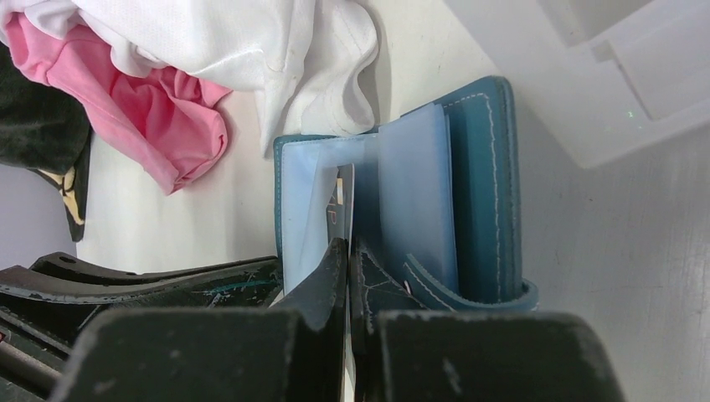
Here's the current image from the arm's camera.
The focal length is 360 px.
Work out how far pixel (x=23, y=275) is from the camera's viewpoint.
152 millimeters.
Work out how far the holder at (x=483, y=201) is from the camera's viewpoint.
103 millimeters.
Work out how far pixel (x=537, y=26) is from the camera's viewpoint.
63 millimeters.
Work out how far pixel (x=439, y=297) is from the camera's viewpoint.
96 millimeters.
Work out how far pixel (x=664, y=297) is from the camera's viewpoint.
96 millimeters.
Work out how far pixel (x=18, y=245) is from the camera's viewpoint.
564 millimeters.
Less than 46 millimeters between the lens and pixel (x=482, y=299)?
No.
